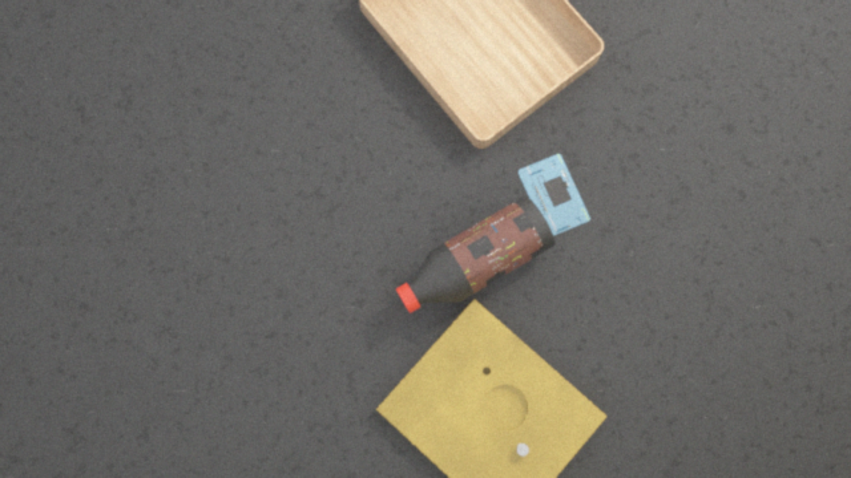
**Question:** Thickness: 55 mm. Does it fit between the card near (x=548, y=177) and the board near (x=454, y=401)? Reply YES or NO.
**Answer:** YES

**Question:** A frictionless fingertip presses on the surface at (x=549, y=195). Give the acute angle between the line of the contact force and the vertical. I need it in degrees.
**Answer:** 0°

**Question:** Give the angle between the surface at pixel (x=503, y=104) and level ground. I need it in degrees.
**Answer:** 0°

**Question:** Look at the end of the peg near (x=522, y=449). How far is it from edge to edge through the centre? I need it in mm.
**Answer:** 12 mm

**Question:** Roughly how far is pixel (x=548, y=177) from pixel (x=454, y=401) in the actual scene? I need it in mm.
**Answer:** 277 mm

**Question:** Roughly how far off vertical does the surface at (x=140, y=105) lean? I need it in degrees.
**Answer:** 90°

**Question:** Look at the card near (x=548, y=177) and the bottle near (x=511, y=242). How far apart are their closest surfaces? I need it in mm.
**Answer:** 6 mm

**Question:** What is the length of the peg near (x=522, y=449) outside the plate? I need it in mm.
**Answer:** 9 mm

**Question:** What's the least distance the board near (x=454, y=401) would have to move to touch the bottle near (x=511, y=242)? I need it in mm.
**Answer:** 8 mm

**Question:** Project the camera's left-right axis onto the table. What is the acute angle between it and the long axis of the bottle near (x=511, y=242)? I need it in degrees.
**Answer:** 31°

